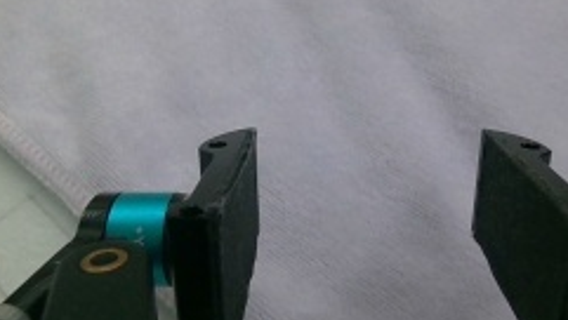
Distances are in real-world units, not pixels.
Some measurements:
[request] Length of the straight line joining pixel (128, 12) and pixel (246, 267)?
[reply] The 3D distance between pixel (128, 12) and pixel (246, 267) comes to 135 mm.
[request] Checking: how far is pixel (281, 304) from my camera right now?
[reply] The distance from the camera to pixel (281, 304) is 126 mm.
[request] depth of the pink towel @ (385, 15) relative to pixel (50, 130), how much more
[reply] With pixel (50, 130) set to zero depth, the pink towel @ (385, 15) sits at 29 mm.
[request] Distance of pixel (246, 267) from camera < 210 mm? Write 1 for yes and 0 for no.
[reply] 1
[request] depth from camera for pixel (128, 12)
[reply] The camera is separated from pixel (128, 12) by 191 mm.
[request] Pixel (102, 100) and pixel (232, 276): which is further from the camera?
[reply] Of pixel (102, 100) and pixel (232, 276), the one sitting further away is pixel (102, 100).
